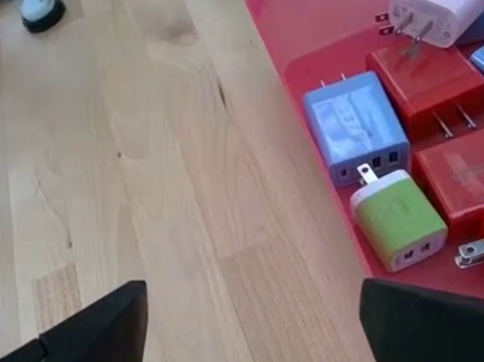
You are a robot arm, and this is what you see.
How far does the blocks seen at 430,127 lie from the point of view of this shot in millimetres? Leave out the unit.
255
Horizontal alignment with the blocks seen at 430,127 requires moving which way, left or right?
right
